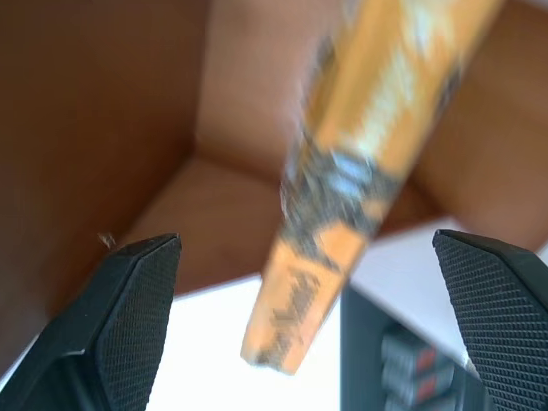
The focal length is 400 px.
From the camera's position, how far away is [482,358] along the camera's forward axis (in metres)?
0.084

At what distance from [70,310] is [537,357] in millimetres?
82

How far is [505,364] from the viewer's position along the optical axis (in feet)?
0.247

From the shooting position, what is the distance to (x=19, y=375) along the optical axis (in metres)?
0.057

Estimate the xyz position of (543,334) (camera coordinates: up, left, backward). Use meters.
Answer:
(-0.022, -0.046, -0.066)

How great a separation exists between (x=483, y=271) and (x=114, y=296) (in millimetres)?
75

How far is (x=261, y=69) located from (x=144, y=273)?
23.5 centimetres

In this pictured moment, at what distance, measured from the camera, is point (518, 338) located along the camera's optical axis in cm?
7.2

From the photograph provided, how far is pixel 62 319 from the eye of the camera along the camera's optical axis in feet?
0.217

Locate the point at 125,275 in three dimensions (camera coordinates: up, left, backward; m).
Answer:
(-0.013, 0.028, -0.074)

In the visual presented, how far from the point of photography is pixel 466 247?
9.3cm

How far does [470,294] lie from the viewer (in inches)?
3.53

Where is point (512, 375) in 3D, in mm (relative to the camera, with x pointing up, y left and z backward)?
(-32, -45, -73)

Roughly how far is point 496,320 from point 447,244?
28 millimetres

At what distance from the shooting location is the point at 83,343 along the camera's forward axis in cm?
5.9

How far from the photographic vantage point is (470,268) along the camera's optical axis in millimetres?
90

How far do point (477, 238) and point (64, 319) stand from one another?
0.090 metres
